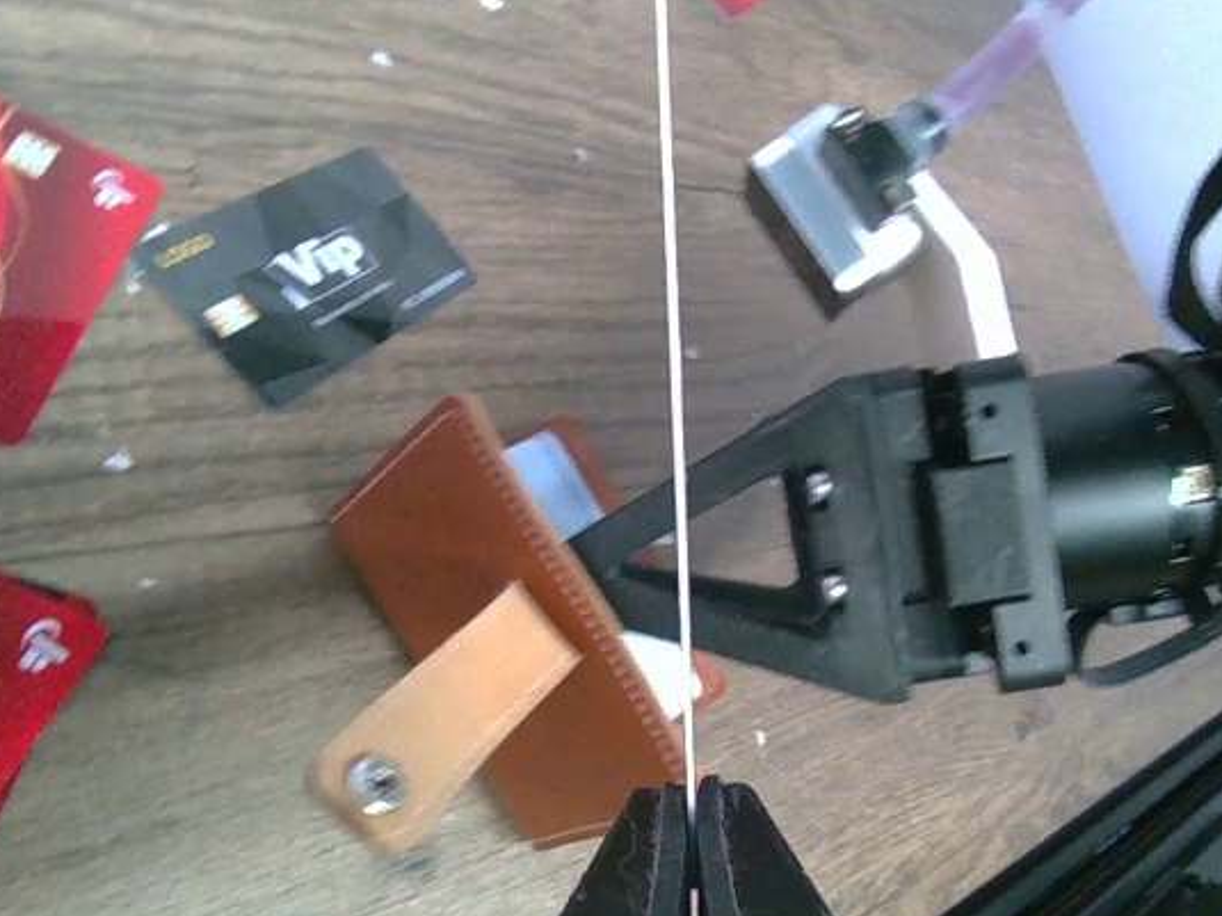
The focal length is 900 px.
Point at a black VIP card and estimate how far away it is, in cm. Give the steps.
Pixel: (309, 270)
Edges: (258, 194), (359, 352)
Size in pixels = √((359 − 258)² + (352 − 194)²) = 188 px
Physical size ≈ 5.3 cm
Distance from the camera = focal length × physical size ÷ size in pixels = 900 × 5.3 ÷ 188 = 25.4 cm
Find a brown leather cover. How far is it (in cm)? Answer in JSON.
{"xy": [441, 526], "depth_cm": 19.4}
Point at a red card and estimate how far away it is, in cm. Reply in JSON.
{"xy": [46, 209], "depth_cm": 22.0}
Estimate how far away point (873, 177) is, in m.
0.191
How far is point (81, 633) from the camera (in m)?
0.197
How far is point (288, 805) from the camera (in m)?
0.212
